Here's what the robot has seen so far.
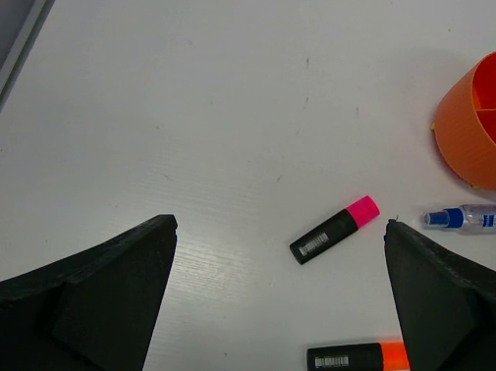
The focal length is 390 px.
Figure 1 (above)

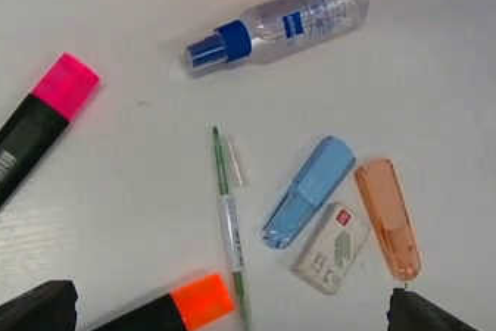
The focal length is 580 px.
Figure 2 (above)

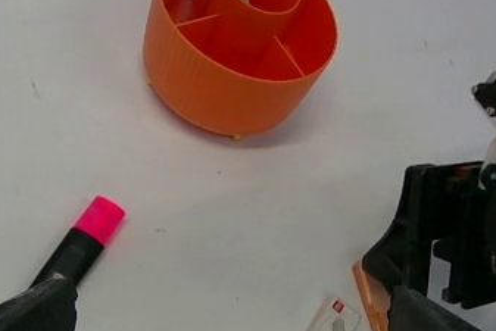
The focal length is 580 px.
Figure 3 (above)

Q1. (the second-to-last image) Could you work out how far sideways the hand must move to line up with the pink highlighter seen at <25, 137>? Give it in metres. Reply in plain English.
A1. It comes to 0.120 m to the left.

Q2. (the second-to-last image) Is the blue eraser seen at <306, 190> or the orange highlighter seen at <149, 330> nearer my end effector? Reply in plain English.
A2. That's the orange highlighter.

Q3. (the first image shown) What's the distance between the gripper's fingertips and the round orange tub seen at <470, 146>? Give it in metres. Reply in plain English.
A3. My estimate: 0.328 m.

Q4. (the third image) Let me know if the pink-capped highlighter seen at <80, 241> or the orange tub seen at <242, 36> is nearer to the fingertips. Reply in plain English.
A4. closer: the pink-capped highlighter

